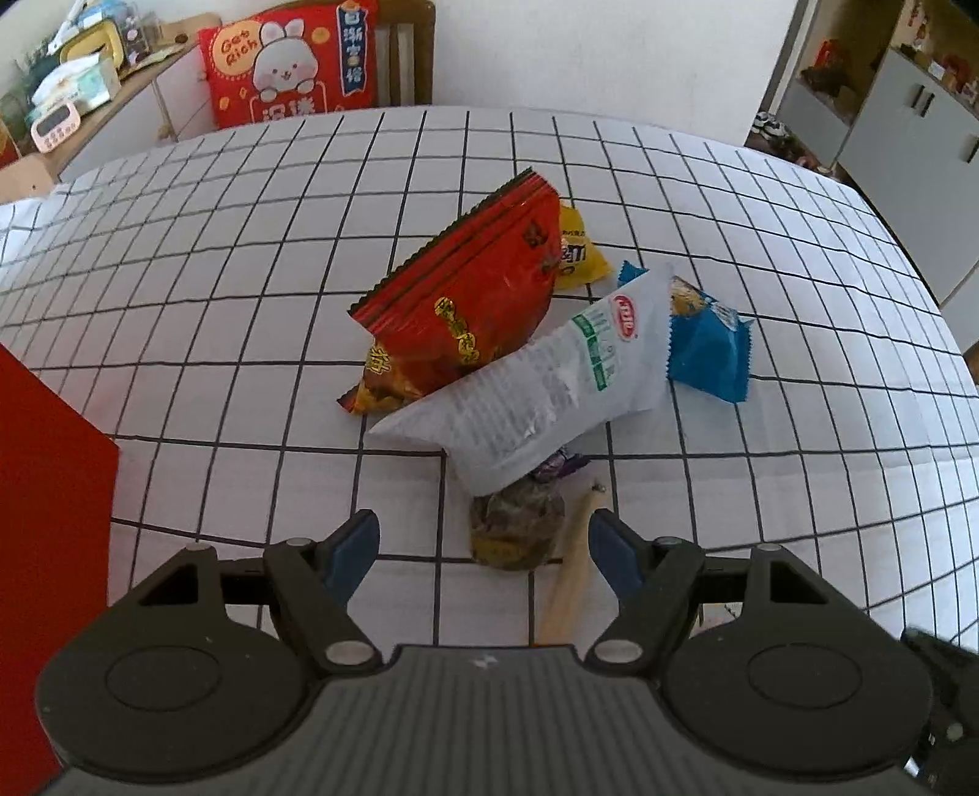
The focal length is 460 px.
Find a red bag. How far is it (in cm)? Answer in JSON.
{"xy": [464, 305], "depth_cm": 14.9}
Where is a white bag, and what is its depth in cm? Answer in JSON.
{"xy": [521, 398], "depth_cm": 15.8}
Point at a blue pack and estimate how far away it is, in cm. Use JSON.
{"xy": [703, 342], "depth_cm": 20.0}
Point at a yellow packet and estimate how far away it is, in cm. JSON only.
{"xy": [579, 251], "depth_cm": 23.7}
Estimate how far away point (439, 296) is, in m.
0.143
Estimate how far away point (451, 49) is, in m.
0.751
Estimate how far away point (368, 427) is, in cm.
20.6
